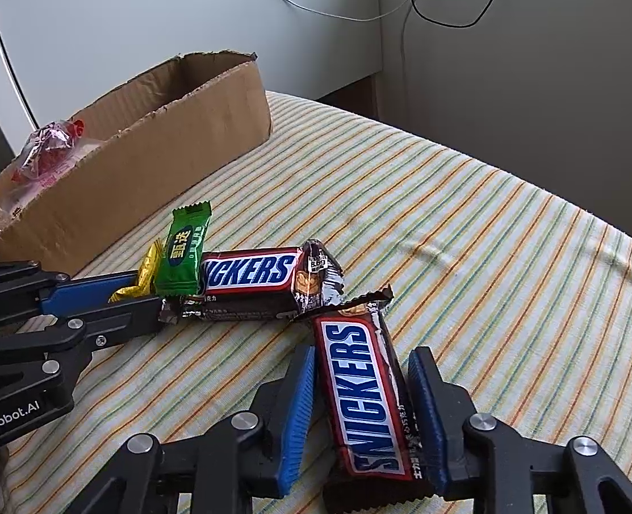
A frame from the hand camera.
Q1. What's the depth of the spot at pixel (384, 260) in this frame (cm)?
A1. Roughly 15.9 centimeters.

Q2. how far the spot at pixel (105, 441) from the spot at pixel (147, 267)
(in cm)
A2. Roughly 8.3 centimeters.

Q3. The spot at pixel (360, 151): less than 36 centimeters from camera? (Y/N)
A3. Y.

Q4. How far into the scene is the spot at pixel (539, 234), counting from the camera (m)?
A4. Roughly 0.151 meters.

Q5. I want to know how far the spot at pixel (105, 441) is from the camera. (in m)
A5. Roughly 0.118 meters.

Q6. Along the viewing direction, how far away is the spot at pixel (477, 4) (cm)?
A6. Roughly 40.9 centimeters.

